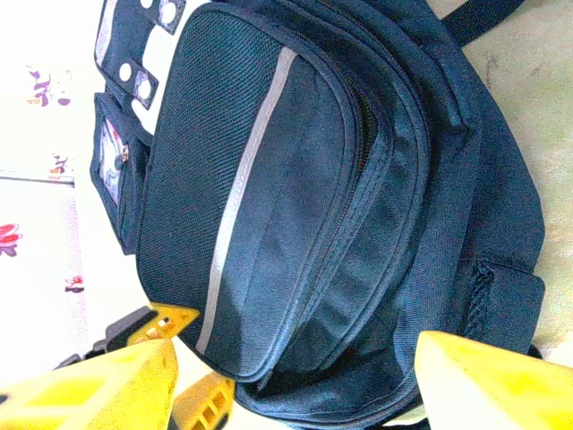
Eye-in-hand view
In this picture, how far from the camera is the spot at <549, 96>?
Roughly 0.186 m.
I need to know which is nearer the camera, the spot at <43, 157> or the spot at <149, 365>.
It's the spot at <149, 365>.
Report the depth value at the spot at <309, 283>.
Estimated at 0.183 m.
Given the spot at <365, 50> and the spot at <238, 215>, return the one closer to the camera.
The spot at <365, 50>.
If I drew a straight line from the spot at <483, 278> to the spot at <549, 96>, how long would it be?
Somewhere around 0.105 m.
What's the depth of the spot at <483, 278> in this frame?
That's 0.181 m.
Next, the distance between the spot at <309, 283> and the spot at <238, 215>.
They're about 0.059 m apart.
